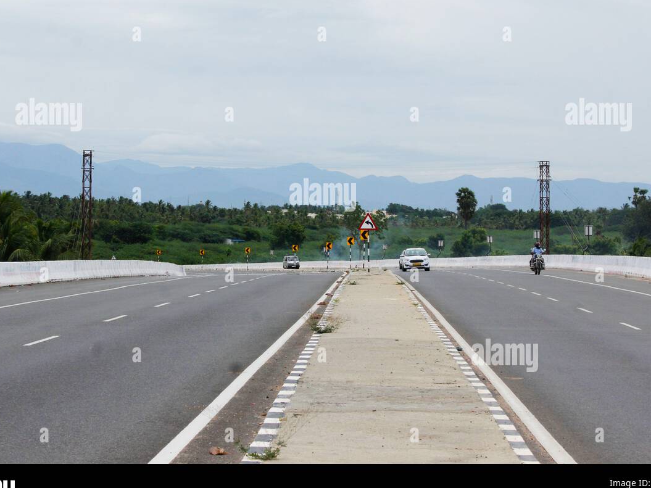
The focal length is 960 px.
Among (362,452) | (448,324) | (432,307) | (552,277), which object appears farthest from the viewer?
(552,277)

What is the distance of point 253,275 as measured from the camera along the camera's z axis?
62.5 m

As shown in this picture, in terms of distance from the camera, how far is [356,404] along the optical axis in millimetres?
10814

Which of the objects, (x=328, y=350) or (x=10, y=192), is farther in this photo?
(x=10, y=192)

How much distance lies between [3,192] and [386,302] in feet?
112

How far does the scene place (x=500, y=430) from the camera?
9.44m

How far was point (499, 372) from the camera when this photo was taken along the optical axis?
1407 cm

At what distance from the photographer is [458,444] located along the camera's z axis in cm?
875

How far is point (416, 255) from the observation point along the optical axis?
68.4 metres

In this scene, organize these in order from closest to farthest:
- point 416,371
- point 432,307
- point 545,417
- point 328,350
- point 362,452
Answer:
point 362,452 → point 545,417 → point 416,371 → point 328,350 → point 432,307

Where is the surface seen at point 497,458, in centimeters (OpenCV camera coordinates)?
(146, 182, 819)

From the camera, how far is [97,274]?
50917 millimetres

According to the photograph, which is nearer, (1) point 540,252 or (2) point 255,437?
(2) point 255,437

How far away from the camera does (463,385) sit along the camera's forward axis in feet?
40.0

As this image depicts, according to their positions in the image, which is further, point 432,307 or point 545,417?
point 432,307

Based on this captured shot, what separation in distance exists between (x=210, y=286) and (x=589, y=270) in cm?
2895

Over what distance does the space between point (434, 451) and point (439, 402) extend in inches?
101

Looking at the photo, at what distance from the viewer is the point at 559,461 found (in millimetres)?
8210

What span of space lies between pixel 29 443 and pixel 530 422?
5028 mm

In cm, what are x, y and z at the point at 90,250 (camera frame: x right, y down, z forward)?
(-1941, 56, 7922)

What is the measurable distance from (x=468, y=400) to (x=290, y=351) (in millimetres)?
5625

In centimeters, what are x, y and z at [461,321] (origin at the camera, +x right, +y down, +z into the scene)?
(320, 181, 2257)
